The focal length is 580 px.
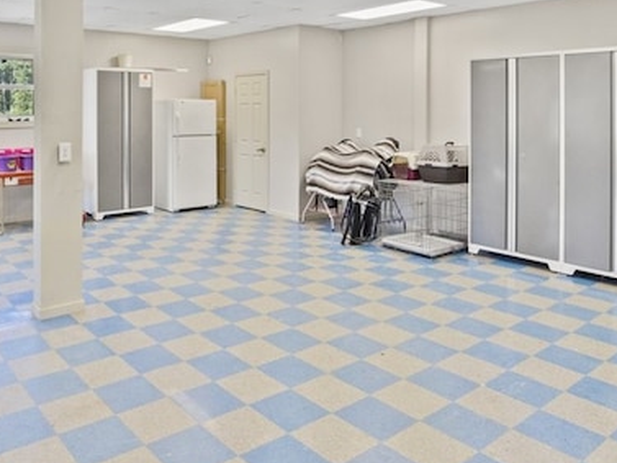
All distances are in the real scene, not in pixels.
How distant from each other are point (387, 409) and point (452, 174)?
146 inches

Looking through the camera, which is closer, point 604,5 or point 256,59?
point 604,5

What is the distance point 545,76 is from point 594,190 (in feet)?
3.53

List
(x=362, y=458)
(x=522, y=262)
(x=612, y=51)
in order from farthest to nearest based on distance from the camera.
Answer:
1. (x=522, y=262)
2. (x=612, y=51)
3. (x=362, y=458)

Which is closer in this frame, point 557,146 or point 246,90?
point 557,146

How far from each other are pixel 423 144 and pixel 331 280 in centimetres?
287

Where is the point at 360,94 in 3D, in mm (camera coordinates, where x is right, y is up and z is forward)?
(683, 1866, 7953)

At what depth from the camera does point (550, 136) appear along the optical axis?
17.9ft

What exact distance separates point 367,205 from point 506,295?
217 cm

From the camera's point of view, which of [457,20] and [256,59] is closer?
[457,20]

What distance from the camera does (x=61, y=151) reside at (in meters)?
3.77

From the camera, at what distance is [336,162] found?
721 cm

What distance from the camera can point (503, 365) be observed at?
11.6ft

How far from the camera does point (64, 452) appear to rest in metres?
2.41

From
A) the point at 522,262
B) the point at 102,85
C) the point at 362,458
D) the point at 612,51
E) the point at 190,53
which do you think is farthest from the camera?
the point at 190,53

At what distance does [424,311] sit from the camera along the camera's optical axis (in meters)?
4.39

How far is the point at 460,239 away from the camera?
6.71 meters

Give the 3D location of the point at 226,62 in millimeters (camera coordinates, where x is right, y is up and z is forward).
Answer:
(-1256, 2583, 8700)

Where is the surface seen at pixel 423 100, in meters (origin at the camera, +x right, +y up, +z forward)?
(1.34, 1.58, 7.19)

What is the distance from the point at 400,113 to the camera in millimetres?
7515

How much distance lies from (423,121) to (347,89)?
1.37 metres

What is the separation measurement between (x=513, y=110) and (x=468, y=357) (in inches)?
115

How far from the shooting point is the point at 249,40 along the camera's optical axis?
8.22 metres
